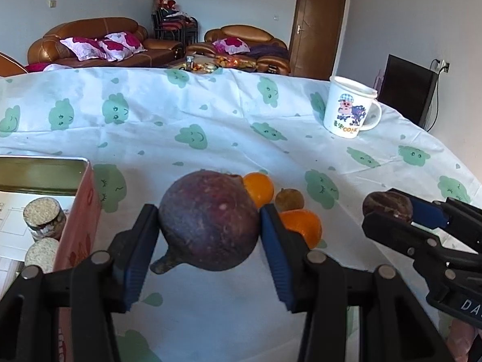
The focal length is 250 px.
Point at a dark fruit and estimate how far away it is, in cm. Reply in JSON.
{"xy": [210, 221], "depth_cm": 9.7}
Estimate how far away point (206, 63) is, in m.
2.301
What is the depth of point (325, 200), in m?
0.249
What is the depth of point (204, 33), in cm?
427.9
